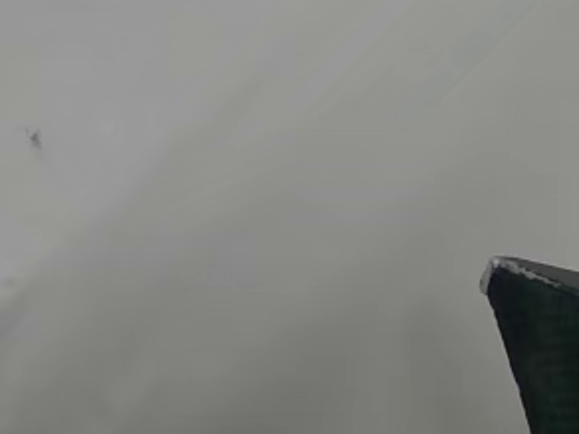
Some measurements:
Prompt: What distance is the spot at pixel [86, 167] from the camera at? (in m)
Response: The spot at pixel [86, 167] is at a depth of 0.154 m.

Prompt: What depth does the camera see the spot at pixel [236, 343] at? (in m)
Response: The range from the camera to the spot at pixel [236, 343] is 0.137 m.

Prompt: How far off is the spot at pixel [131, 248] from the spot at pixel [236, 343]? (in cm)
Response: The real-world distance between the spot at pixel [236, 343] and the spot at pixel [131, 248] is approximately 2.8 cm.

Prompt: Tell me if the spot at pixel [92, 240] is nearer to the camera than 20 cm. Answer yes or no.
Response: yes

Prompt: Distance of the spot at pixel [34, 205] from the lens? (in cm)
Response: In camera coordinates, the spot at pixel [34, 205] has a depth of 15.0 cm.

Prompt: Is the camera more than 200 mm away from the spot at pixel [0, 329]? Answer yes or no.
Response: no

